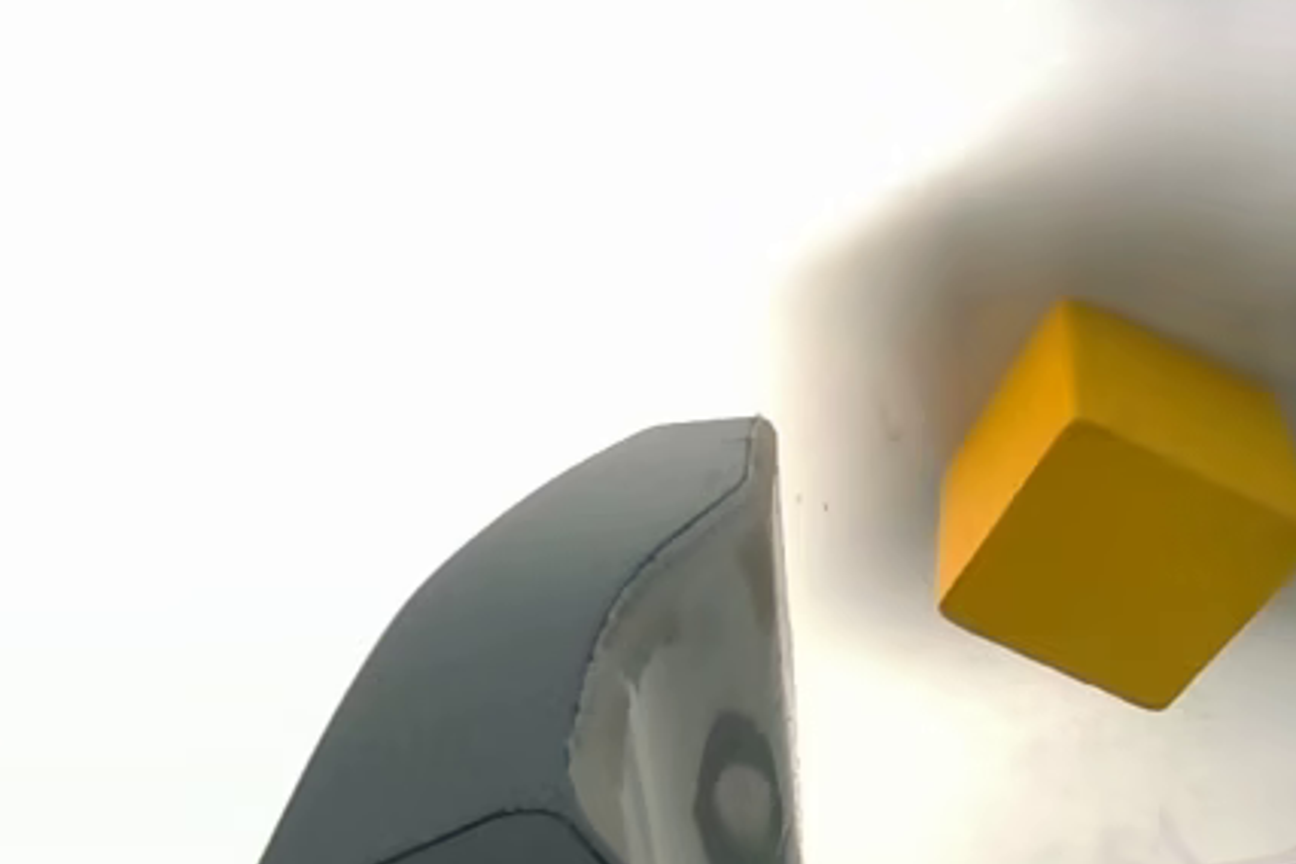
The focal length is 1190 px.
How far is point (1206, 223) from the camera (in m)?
0.180
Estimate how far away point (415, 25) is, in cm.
18.2
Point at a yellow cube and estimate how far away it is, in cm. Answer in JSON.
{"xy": [1130, 506], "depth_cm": 16.4}
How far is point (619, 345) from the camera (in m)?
0.208
